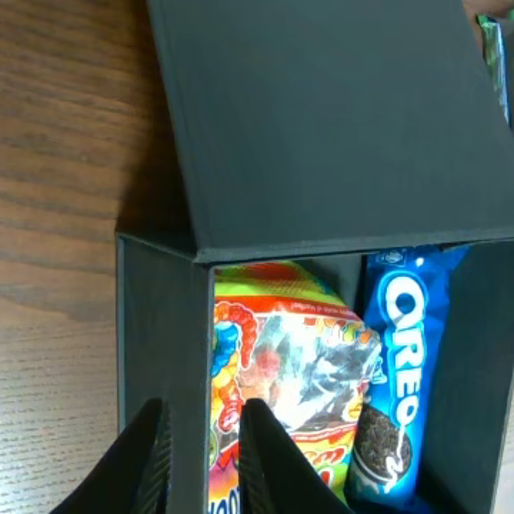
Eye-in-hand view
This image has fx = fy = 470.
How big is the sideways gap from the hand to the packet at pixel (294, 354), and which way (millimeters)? 46 mm right
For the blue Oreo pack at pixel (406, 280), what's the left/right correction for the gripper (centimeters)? 11.6 cm right
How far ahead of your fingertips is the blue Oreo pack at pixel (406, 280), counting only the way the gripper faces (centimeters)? ~15.8 cm
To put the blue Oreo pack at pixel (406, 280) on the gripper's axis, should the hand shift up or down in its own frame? down
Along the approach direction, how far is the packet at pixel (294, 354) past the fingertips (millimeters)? ~112 mm
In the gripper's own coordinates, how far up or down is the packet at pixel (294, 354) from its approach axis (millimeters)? 70 mm down
